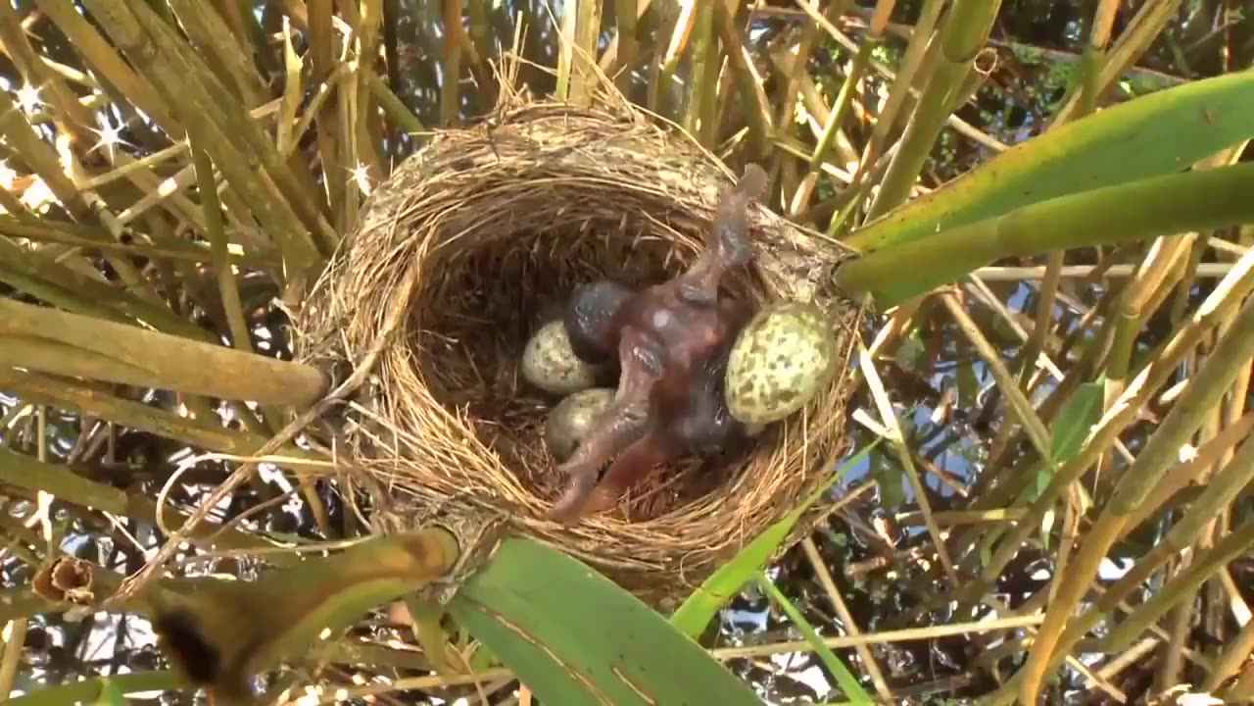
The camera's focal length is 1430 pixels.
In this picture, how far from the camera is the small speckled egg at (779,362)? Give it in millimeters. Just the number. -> 204
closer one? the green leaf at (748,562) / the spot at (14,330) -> spot at (14,330)
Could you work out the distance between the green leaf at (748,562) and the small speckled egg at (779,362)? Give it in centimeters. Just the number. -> 4.0
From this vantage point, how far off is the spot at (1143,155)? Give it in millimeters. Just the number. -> 156
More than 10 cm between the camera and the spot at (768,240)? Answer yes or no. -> Yes
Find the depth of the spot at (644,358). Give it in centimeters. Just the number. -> 22.8
